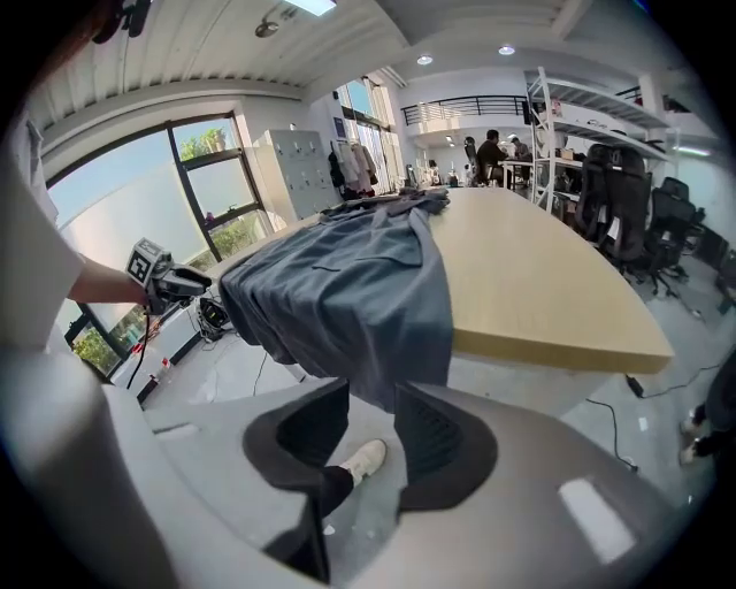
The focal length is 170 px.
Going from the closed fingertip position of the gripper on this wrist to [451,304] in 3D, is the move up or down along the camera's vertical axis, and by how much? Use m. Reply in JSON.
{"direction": "up", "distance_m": 0.045}

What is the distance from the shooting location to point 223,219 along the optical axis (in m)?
1.762

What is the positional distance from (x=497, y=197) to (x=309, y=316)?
2.207 feet

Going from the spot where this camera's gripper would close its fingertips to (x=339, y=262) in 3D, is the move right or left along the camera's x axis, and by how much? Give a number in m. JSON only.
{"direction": "left", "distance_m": 0.030}

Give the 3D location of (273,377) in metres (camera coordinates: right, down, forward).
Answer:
(-0.624, 0.541, 0.966)

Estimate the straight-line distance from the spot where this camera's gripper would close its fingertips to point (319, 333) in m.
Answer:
0.091

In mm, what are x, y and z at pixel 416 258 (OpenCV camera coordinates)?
(49, -38, 176)

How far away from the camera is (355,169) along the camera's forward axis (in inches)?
112.43

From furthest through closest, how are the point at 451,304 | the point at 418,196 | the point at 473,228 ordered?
the point at 418,196, the point at 473,228, the point at 451,304

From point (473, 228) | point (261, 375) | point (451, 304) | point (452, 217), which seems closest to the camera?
point (451, 304)

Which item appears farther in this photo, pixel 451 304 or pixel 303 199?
pixel 303 199

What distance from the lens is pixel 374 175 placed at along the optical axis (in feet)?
11.126

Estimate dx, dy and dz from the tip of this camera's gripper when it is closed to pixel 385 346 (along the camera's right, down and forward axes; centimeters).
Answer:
(1.9, -1.4, 1.9)

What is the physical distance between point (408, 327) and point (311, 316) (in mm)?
105

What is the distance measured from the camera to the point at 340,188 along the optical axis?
10.023ft

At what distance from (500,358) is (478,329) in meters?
0.029

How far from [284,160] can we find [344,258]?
2.390 m

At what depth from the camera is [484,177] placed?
2471 millimetres

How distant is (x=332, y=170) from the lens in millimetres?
2741

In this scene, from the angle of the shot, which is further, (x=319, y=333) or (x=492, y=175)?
(x=492, y=175)

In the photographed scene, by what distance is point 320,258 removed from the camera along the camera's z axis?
24.2 centimetres

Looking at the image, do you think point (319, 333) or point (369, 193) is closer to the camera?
point (319, 333)

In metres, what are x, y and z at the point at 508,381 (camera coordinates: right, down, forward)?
(0.709, 0.446, 0.688)

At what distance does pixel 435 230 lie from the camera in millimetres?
259

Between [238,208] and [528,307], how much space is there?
2899 mm

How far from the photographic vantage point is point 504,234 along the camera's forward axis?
0.684 ft

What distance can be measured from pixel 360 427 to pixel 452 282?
32.27 inches
